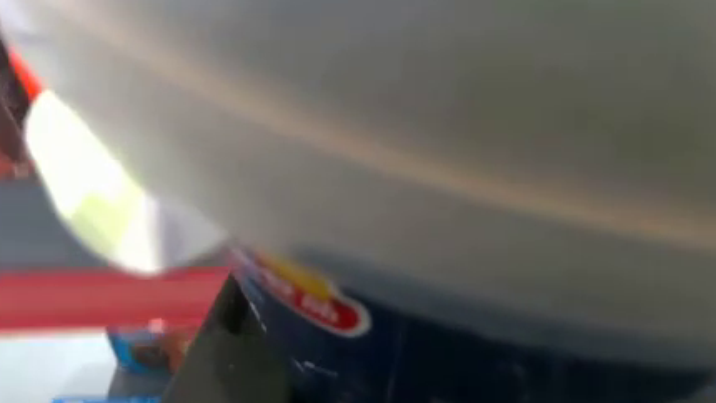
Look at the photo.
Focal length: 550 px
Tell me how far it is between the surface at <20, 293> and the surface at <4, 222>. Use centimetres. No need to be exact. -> 6 cm
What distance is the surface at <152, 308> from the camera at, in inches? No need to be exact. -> 13 in
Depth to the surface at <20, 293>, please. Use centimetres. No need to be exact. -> 33 cm
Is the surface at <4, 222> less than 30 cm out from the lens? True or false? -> false
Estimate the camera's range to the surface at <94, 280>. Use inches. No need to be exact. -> 13 in
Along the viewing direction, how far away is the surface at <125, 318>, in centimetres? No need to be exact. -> 34 cm
